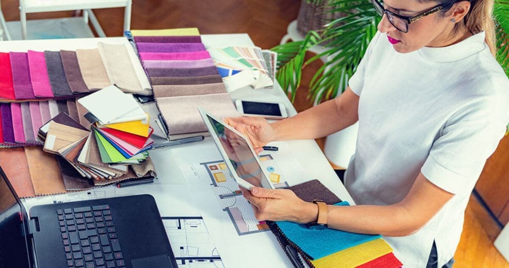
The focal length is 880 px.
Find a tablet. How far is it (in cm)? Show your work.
Pixel: (236, 153)
Endpoints: (200, 107), (267, 188)
Size in pixels = √((267 − 200)² + (188 − 107)²) = 105 px
Real size ≈ 22.5 cm
Distance from the camera = focal length × real size ÷ size in pixels = 880 × 22.5 ÷ 105 = 188.6 cm
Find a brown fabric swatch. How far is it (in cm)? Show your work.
Pixel: (188, 89)
Endpoints: (153, 91), (225, 87)
Size in pixels = √((225 − 153)² + (91 − 87)²) = 72 px
Real size ≈ 17.7 cm
Distance from the camera = focal length × real size ÷ size in pixels = 880 × 17.7 ÷ 72 = 216.3 cm
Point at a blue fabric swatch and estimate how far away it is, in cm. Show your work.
Pixel: (321, 238)
Endpoints: (281, 231), (381, 237)
Size in pixels = √((381 − 281)² + (237 − 231)²) = 100 px
Real size ≈ 20.9 cm
Distance from the camera = focal length × real size ÷ size in pixels = 880 × 20.9 ÷ 100 = 183.9 cm
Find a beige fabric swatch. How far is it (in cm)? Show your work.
Pixel: (190, 114)
Endpoints: (162, 115), (232, 105)
Size in pixels = √((232 − 162)² + (115 − 105)²) = 71 px
Real size ≈ 16.9 cm
Distance from the camera = focal length × real size ÷ size in pixels = 880 × 16.9 ÷ 71 = 209.5 cm
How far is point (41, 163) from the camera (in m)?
1.885
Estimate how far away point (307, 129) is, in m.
2.133
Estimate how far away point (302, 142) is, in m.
2.144
